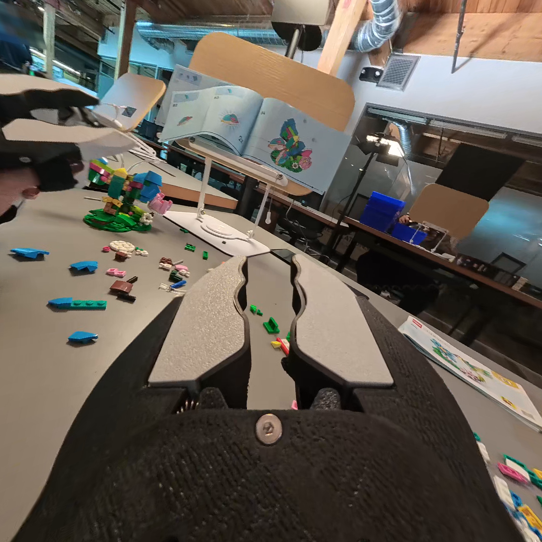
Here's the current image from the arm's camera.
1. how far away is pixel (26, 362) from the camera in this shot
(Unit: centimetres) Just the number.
14.3
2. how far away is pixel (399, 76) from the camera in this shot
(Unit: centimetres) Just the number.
318.7
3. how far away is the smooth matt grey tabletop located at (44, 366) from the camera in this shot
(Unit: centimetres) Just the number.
14.4
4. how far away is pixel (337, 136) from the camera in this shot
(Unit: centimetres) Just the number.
44.7
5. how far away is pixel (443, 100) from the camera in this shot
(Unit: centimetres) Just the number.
297.4
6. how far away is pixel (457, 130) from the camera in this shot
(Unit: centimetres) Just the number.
311.8
